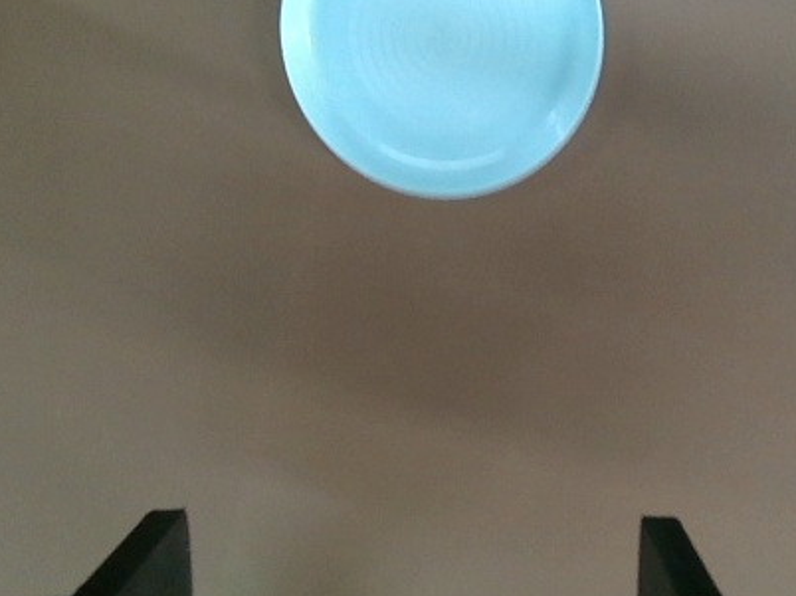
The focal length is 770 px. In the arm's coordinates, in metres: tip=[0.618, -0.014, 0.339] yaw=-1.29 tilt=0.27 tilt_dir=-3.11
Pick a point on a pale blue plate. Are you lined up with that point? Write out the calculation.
Pale blue plate: pixel (442, 16)
Where the gripper would land: (484, 154)
Error right in the picture ≈ -0.024 m
Error up in the picture ≈ 0.082 m
Picture right, in the arm's axes = (cos(yaw), sin(yaw)) = (cos(-1.29), sin(-1.29)) = (0.277, -0.961)
Picture up, in the arm's axes = (-sin(yaw), cos(yaw)) = (0.961, 0.277)
Move = error right × picture right + error up × picture up = -0.024 × (0.277, -0.961) + 0.082 × (0.961, 0.277) = (0.072, 0.046) m
Target = tip + move = (0.618, -0.014) + (0.072, 0.046) = (0.690, 0.032) m
Distance to move = √(0.072² + 0.046²) = 0.085 m
Lined up (within 0.02 m)? 0.085 ≥ 0.02, so no
